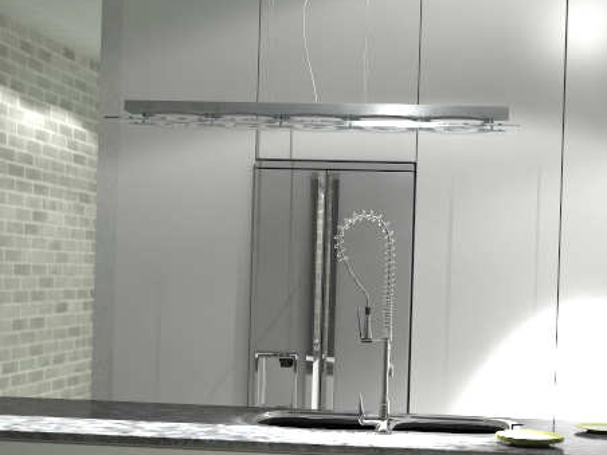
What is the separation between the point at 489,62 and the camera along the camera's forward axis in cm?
549

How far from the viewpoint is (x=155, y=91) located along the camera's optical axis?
577 centimetres

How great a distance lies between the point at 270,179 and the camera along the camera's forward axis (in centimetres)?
561

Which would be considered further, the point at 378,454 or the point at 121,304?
the point at 121,304

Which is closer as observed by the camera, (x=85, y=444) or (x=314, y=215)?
(x=85, y=444)

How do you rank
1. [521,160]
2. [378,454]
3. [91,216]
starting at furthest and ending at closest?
[91,216] → [521,160] → [378,454]

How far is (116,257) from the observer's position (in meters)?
5.77

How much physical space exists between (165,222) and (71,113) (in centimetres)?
114

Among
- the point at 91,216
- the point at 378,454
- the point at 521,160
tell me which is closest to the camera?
the point at 378,454

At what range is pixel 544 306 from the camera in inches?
213

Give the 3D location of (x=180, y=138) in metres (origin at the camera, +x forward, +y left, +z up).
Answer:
(5.73, 0.58, 0.42)

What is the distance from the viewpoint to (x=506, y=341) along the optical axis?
543 cm

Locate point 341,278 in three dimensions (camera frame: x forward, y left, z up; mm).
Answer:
(5531, -179, -238)

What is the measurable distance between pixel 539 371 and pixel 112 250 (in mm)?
2099

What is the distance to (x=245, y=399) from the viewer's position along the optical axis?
5.63 meters

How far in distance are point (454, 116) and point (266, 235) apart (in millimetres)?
1629

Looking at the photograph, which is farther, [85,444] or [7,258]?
[7,258]

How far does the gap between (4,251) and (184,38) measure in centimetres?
167

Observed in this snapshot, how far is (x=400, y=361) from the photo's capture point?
17.9ft

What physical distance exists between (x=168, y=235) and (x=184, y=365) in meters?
0.62

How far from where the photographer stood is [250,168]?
5668 millimetres

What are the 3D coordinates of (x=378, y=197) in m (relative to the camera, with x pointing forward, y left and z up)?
(5.52, -0.35, 0.14)

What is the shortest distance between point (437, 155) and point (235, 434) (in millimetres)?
2139
